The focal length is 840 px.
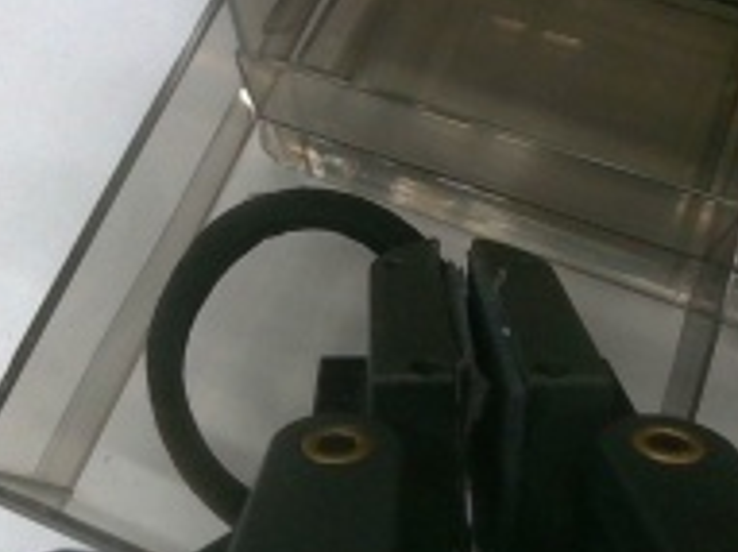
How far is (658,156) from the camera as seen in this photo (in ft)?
0.547

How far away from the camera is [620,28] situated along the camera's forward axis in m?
0.179

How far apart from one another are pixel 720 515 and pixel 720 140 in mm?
122

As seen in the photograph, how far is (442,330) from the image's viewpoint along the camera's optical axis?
3.41 inches

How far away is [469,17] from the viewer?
0.600 ft

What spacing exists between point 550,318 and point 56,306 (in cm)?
5.6

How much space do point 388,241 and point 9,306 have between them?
8.7 centimetres

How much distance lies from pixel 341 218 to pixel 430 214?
0.051 meters

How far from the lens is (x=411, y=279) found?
97 mm

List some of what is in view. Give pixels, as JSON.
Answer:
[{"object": "black rubber ring", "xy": [187, 326]}]

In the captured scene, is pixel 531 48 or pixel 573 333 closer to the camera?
pixel 573 333

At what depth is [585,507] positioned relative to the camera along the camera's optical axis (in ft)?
0.256

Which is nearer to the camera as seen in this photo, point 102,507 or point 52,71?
point 102,507

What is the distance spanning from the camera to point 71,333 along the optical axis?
0.102 metres

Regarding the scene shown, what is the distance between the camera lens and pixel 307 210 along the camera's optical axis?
11.4cm

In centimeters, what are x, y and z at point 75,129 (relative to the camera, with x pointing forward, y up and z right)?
(18.0, 3.2, -6.3)

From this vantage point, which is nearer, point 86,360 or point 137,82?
point 86,360

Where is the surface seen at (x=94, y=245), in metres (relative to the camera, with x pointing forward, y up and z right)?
(0.101, 0.004, -0.033)
